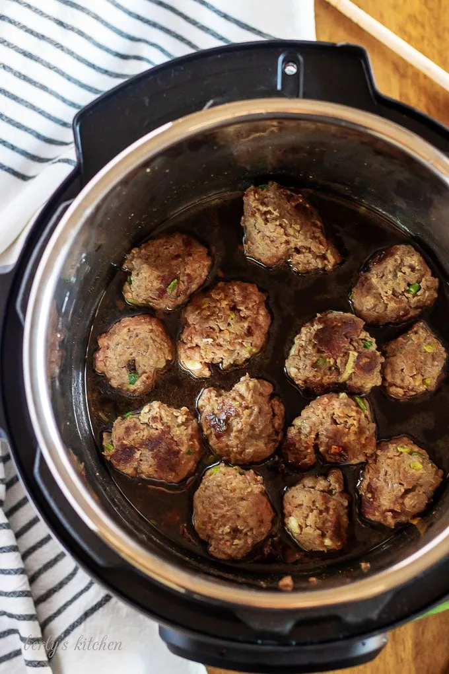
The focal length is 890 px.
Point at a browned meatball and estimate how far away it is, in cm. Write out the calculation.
Position in the image: (154, 443)
Edge pixels: (103, 445), (201, 441)
Span in pixels = sqrt((201 - 103)^2 + (445 - 441)^2) = 98 px
Physical span ≈ 5.4 cm
Depth = focal length * physical span / span in pixels = 890 * 5.4 / 98 = 49.0 cm
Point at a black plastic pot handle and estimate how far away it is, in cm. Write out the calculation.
Position in the image: (218, 89)
Edge pixels: (73, 125), (366, 55)
Span in pixels = sqrt((366 - 73)^2 + (125 - 55)^2) = 301 px
Physical span ≈ 15.5 cm
Depth = focal length * physical span / span in pixels = 890 * 15.5 / 301 = 45.8 cm
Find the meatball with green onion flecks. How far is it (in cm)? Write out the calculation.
Position in the image: (335, 355)
Edge pixels: (290, 349), (381, 362)
Span in pixels = sqrt((381 - 290)^2 + (362 - 349)^2) = 92 px
Physical span ≈ 5.1 cm
Depth = focal length * physical span / span in pixels = 890 * 5.1 / 92 = 49.3 cm
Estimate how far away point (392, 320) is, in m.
0.505
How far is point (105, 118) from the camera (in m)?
0.455
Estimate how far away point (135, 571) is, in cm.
44.7
